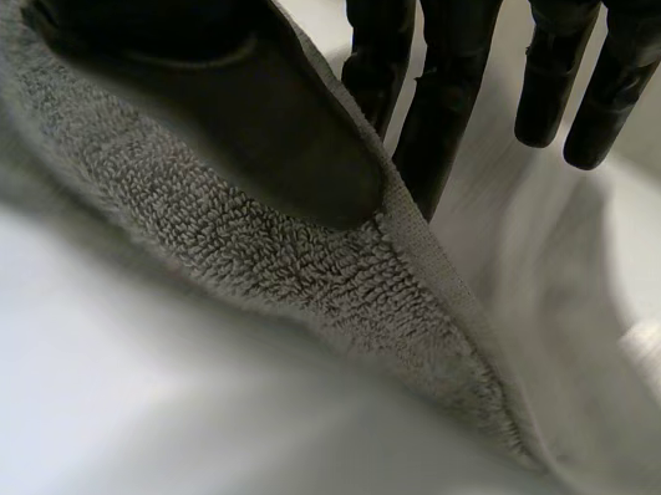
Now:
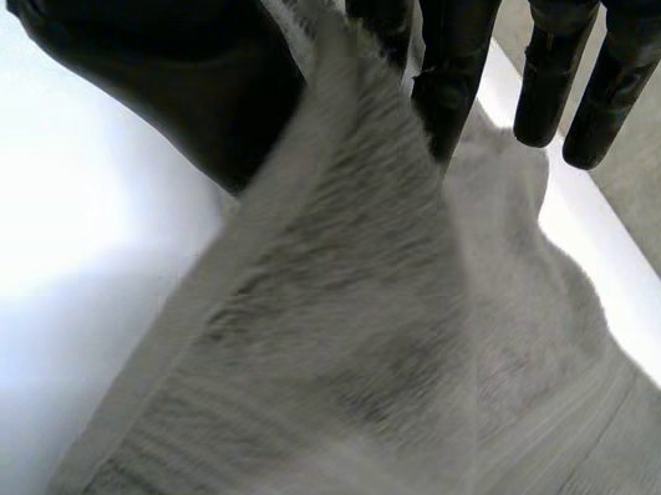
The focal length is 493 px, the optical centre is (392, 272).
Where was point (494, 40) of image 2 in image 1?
hidden
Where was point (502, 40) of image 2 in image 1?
hidden
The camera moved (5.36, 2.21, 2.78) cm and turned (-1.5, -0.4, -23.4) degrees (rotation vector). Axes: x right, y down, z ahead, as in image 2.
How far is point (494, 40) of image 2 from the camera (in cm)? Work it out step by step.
Match in image 1: hidden, so can't triangulate
Depth by eye ~ 77.5 cm
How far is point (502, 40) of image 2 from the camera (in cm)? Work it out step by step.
Match in image 1: hidden, so can't triangulate
Depth by eye ~ 77.1 cm
